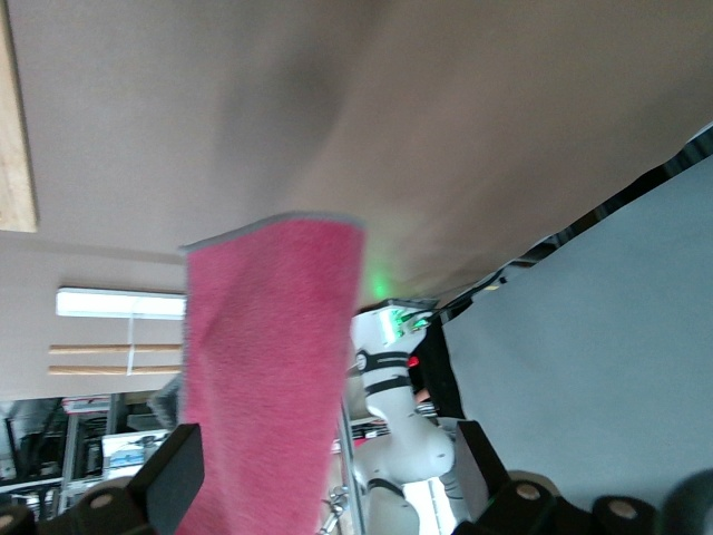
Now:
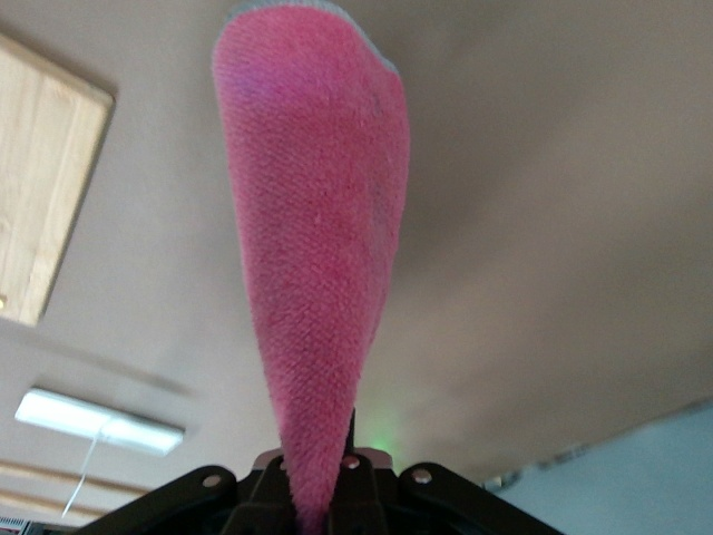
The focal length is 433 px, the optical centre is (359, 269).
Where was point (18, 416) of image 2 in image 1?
[59, 312]
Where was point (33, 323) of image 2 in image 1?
[33, 230]
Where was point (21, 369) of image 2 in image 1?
[43, 273]
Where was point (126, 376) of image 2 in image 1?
[135, 259]
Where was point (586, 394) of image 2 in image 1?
[546, 188]
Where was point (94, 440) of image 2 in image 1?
[130, 318]
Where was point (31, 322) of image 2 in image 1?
[31, 229]
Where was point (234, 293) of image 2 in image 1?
[200, 162]
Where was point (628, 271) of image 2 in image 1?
[563, 59]
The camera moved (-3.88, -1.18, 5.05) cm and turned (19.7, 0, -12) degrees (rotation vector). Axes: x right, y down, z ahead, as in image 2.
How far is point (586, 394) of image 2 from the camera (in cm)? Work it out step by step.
In image 1: (546, 188)
Lens distortion: small
With the camera's turn undone = (546, 188) rotated by (-19.7, 0, 12) degrees = (545, 379)
Disparity in x = 545 − 586 = -41 px
Pixels from centre = 545 − 359 = 186 px
Depth = (focal length × move right − pixels from centre × move ahead) ÷ disparity = (433 × (-3.88) − 186 × 5.05) ÷ (-41) = (-1680.04 − 939.3) ÷ (-41) = -2619.34 ÷ (-41) = 63.9 cm
